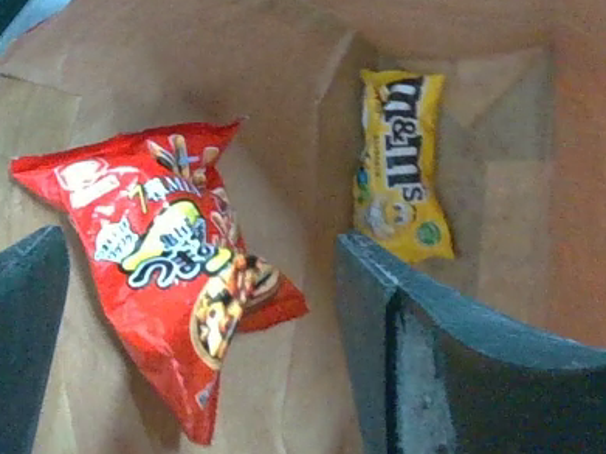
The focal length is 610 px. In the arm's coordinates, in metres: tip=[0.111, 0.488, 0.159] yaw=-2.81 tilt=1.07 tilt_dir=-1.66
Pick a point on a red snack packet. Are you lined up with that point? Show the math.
Red snack packet: at (179, 281)
Where the gripper would land if lowered vertically: (41, 218)
Error right in the picture ≈ 0.044 m
Error up in the picture ≈ -0.024 m
Picture right, in the arm's axes = (cos(yaw), sin(yaw)) = (cos(-2.81), sin(-2.81)) = (-0.946, -0.326)
Picture up, in the arm's axes = (-sin(yaw), cos(yaw)) = (0.326, -0.946)
Move = error right × picture right + error up × picture up = 0.044 × (-0.946, -0.326) + (-0.024) × (0.326, -0.946) = (-0.049, 0.008) m
Goal = tip + move = (0.111, 0.488) + (-0.049, 0.008) = (0.062, 0.496) m
Distance to move = √((-0.049)² + 0.008²) = 0.050 m
Lined up (within 0.02 m)? 0.050 ≥ 0.02, so no
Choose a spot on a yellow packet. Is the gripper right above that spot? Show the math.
Yellow packet: at (395, 206)
Where the gripper would land if lowered vertically: (41, 218)
Error right in the picture ≈ 0.209 m
Error up in the picture ≈ 0.004 m
Picture right, in the arm's axes = (cos(yaw), sin(yaw)) = (cos(-2.81), sin(-2.81)) = (-0.946, -0.326)
Picture up, in the arm's axes = (-sin(yaw), cos(yaw)) = (0.326, -0.946)
Move = error right × picture right + error up × picture up = 0.209 × (-0.946, -0.326) + 0.004 × (0.326, -0.946) = (-0.196, -0.072) m
Goal = tip + move = (0.111, 0.488) + (-0.196, -0.072) = (-0.085, 0.416) m
Distance to move = √((-0.196)² + (-0.072)²) = 0.209 m
Lined up (within 0.02 m)? 0.209 ≥ 0.02, so no
